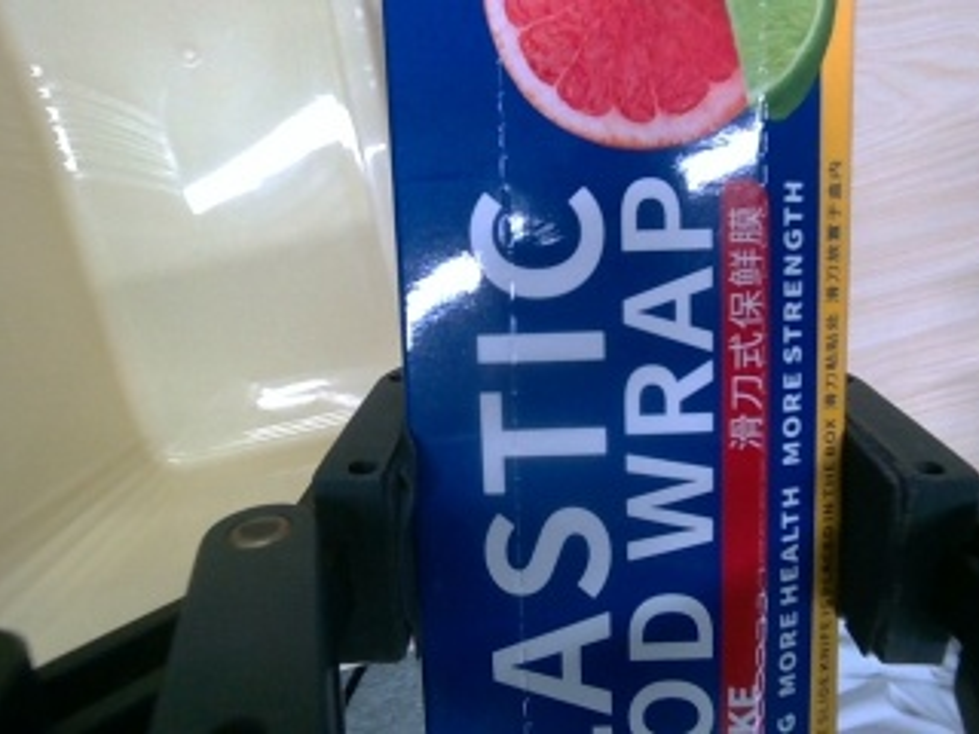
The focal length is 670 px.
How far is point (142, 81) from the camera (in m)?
0.29
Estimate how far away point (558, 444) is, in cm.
8.0
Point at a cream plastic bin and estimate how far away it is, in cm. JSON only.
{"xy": [148, 331], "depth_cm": 31.4}
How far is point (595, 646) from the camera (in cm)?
8.3
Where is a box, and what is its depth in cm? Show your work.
Position in the image: (622, 129)
Edges: (405, 367), (842, 367)
Apparent size = 842 - 405 = 437 px
Actual size ≈ 5.3 cm
Distance = focal length · actual size / apparent size = 670 · 5.3 / 437 = 8.1 cm
